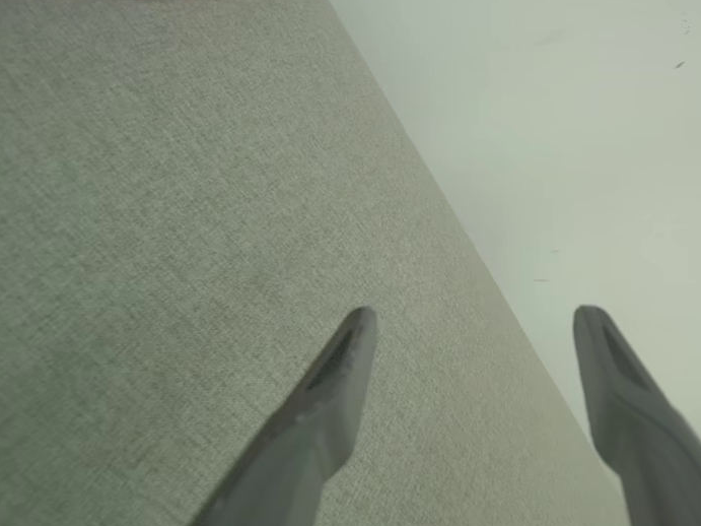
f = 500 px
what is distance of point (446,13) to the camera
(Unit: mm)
Somewhere near 538 mm.
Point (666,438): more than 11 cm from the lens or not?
no
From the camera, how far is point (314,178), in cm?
27.9 cm or so.
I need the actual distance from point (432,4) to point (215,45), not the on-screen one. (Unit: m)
Just about 0.359 m.
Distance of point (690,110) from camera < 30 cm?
no
